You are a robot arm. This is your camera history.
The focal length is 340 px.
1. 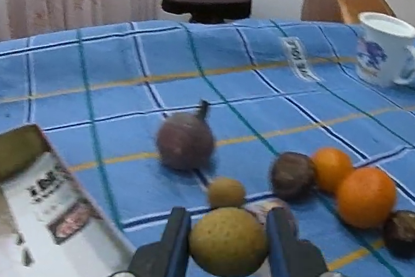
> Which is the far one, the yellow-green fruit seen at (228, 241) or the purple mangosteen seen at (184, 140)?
the purple mangosteen
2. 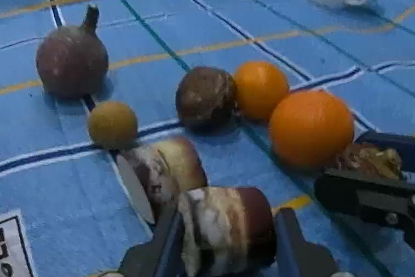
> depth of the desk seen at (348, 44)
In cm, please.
~32 centimeters
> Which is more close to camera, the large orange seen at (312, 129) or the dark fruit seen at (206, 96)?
the large orange
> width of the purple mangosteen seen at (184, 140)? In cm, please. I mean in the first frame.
~5 centimeters
